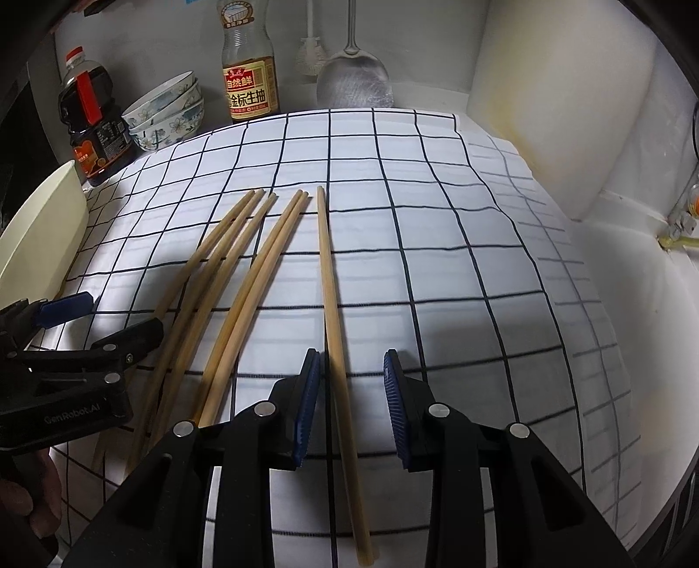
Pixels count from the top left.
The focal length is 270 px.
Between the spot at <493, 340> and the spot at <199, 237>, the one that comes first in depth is the spot at <493, 340>.
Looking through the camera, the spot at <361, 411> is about 11.6 cm away.
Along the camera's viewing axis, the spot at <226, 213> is 18.8 cm out.
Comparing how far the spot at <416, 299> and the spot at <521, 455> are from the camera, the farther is the spot at <416, 299>.
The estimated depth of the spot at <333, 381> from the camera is 12.3 cm.
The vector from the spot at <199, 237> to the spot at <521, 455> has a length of 22.0 cm.
